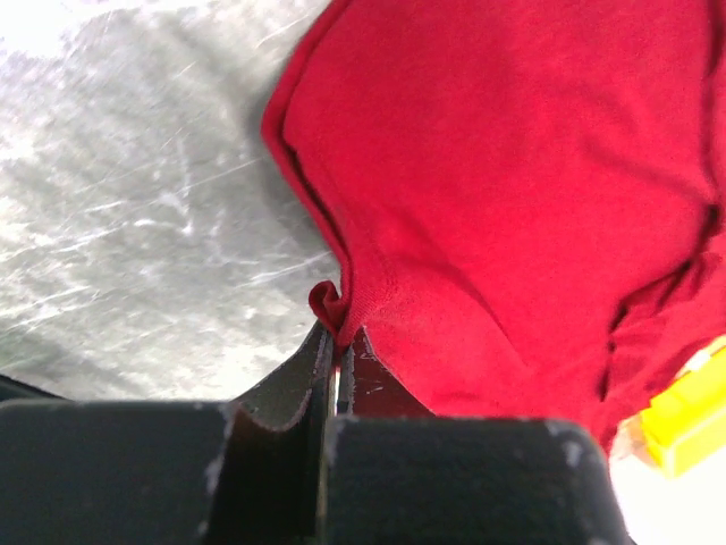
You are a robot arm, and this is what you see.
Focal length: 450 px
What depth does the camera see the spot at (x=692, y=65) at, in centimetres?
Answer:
26.1
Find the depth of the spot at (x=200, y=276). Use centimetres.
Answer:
22.4
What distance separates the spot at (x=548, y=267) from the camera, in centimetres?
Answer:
32.8
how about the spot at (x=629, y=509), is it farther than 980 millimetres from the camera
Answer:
no
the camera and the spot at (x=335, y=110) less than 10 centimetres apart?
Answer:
no
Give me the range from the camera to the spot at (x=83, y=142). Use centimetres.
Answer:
16.9
